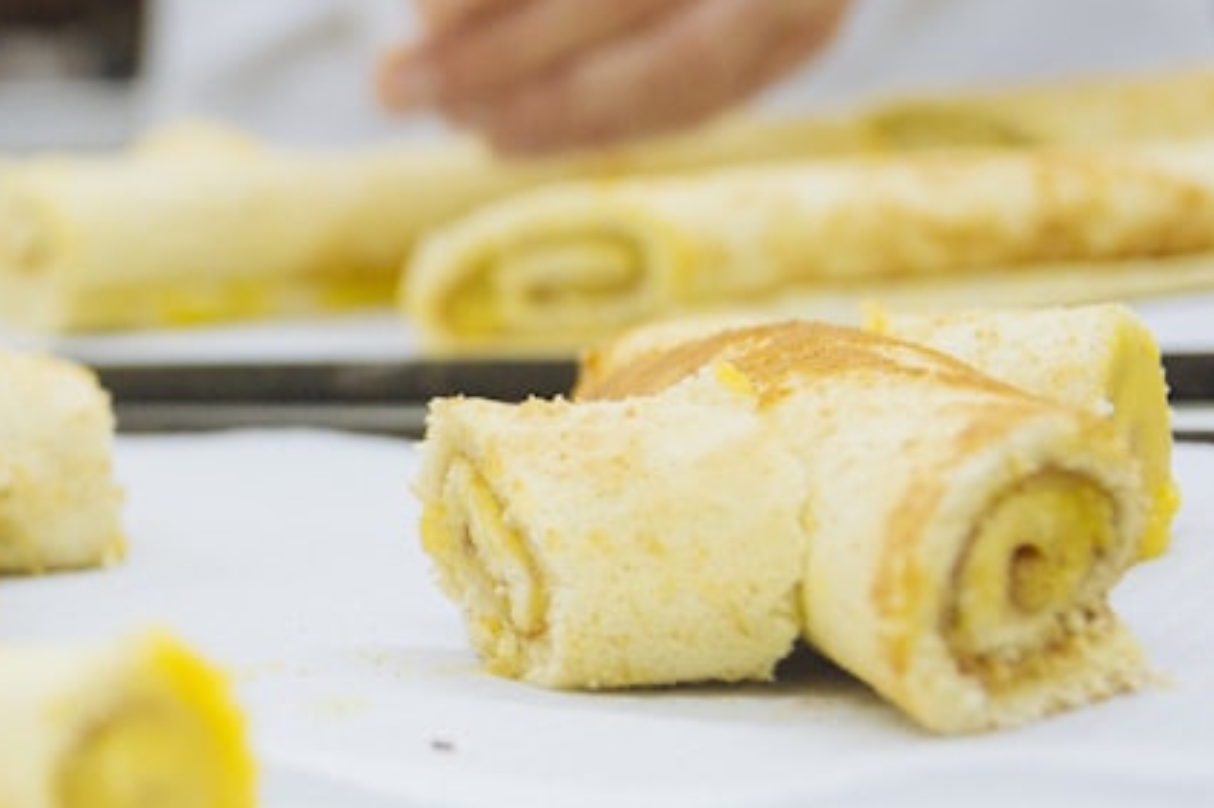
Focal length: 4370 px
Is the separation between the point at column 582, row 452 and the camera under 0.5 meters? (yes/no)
no
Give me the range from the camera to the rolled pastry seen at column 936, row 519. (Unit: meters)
Somewhere near 0.716 meters.
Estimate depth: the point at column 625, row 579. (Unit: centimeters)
About 74.7 centimeters.
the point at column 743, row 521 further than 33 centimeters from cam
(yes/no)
yes
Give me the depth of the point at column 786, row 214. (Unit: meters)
The camera is 1.074 meters from the point at column 786, row 214.
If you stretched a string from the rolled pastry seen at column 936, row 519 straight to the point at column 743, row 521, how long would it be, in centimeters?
I'd say 4.5 centimeters.
